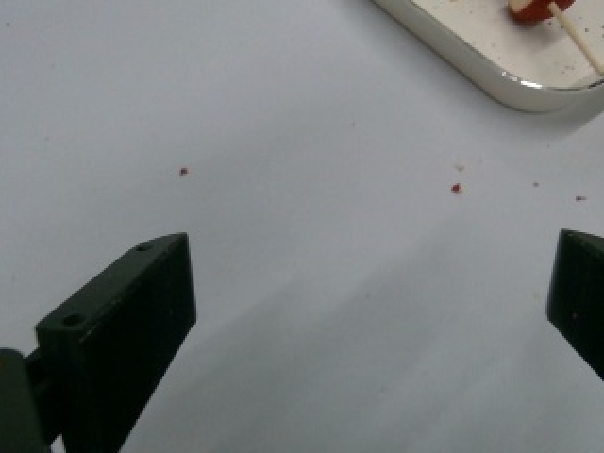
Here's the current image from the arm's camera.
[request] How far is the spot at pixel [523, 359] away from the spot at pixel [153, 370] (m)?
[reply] about 0.104 m
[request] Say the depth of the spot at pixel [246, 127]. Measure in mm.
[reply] about 166 mm
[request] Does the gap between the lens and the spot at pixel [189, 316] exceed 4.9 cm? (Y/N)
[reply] Y
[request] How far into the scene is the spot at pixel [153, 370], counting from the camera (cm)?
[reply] about 8.0 cm
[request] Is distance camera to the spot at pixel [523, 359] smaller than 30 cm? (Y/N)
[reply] Y
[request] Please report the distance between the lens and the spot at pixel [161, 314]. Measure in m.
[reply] about 0.082 m
